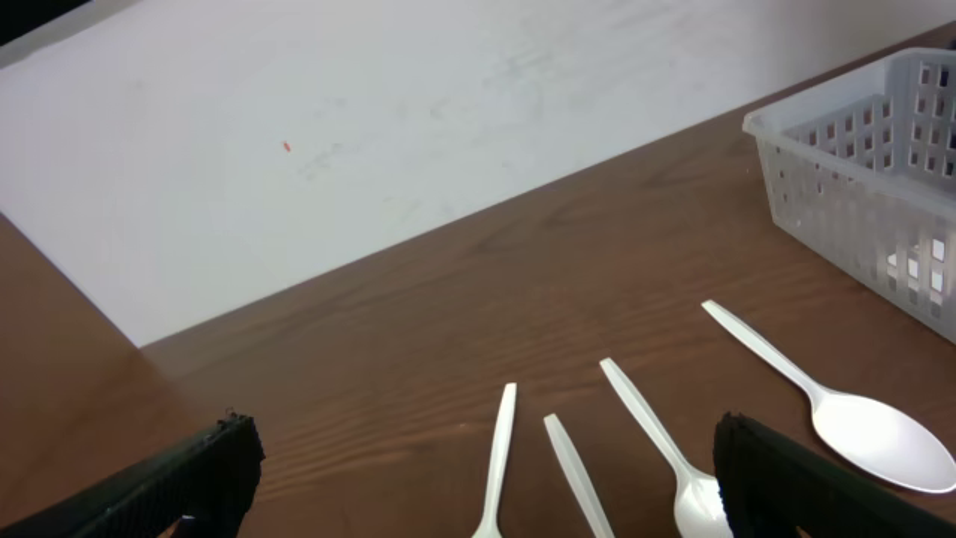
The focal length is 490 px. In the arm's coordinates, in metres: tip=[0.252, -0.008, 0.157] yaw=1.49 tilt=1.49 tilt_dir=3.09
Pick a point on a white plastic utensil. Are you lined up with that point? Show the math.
White plastic utensil: at (572, 465)
Spot straight below the gripper: below the picture
Offset right in the picture: about -0.007 m
Offset up in the picture: about 0.114 m
Picture right, in the arm's axes = (cos(yaw), sin(yaw)) = (cos(1.49), sin(1.49)) = (0.081, 0.997)
Picture up, in the arm's axes = (-sin(yaw), cos(yaw)) = (-0.997, 0.081)
Move = offset right * picture right + offset up * picture up = -0.007 * (0.081, 0.997) + 0.114 * (-0.997, 0.081) = (-0.114, 0.002) m
New position = tip + move = (0.252, -0.008) + (-0.114, 0.002) = (0.138, -0.006) m
Distance to move = sqrt((-0.114)^2 + 0.002^2) = 0.114 m
Lined up (within 0.02 m)? 0.114 >= 0.02, so no
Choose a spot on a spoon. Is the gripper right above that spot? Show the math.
Spoon: at (874, 435)
Spot straight below the gripper: below the picture
Offset right in the picture: about 0.132 m
Offset up in the picture: about 0.086 m
Picture right, in the arm's axes = (cos(yaw), sin(yaw)) = (cos(1.49), sin(1.49)) = (0.081, 0.997)
Picture up, in the arm's axes = (-sin(yaw), cos(yaw)) = (-0.997, 0.081)
Move = offset right * picture right + offset up * picture up = 0.132 * (0.081, 0.997) + 0.086 * (-0.997, 0.081) = (-0.075, 0.139) m
New position = tip + move = (0.252, -0.008) + (-0.075, 0.139) = (0.177, 0.131) m
Distance to move = sqrt((-0.075)^2 + 0.139^2) = 0.158 m
Lined up (within 0.02 m)? 0.158 >= 0.02, so no
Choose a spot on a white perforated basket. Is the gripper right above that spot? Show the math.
White perforated basket: at (858, 135)
Spot straight below the gripper: below the picture
Offset right in the picture: about 0.250 m
Offset up in the picture: about 0.289 m
Picture right, in the arm's axes = (cos(yaw), sin(yaw)) = (cos(1.49), sin(1.49)) = (0.081, 0.997)
Picture up, in the arm's axes = (-sin(yaw), cos(yaw)) = (-0.997, 0.081)
Move = offset right * picture right + offset up * picture up = 0.250 * (0.081, 0.997) + 0.289 * (-0.997, 0.081) = (-0.268, 0.273) m
New position = tip + move = (0.252, -0.008) + (-0.268, 0.273) = (-0.016, 0.265) m
Distance to move = sqrt((-0.268)^2 + 0.273^2) = 0.383 m
Lined up (within 0.02 m)? 0.383 >= 0.02, so no
